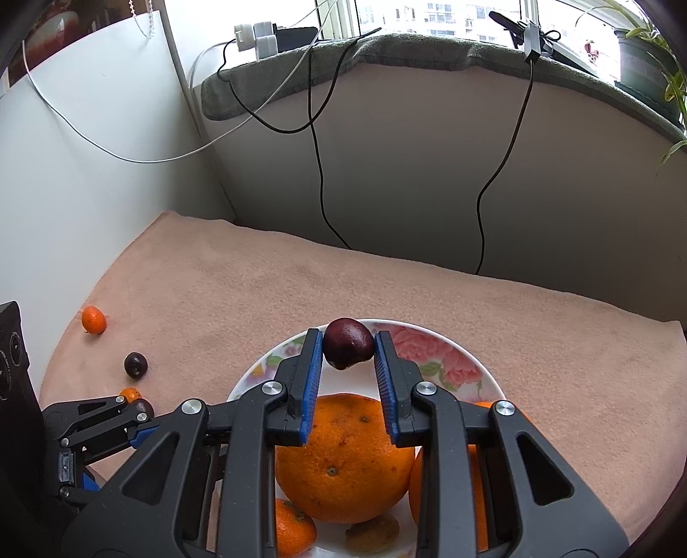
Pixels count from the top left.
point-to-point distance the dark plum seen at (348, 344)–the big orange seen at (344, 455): 51 mm
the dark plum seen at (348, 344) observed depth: 112 mm
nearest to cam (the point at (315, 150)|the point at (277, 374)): the point at (277, 374)
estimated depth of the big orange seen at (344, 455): 92 mm
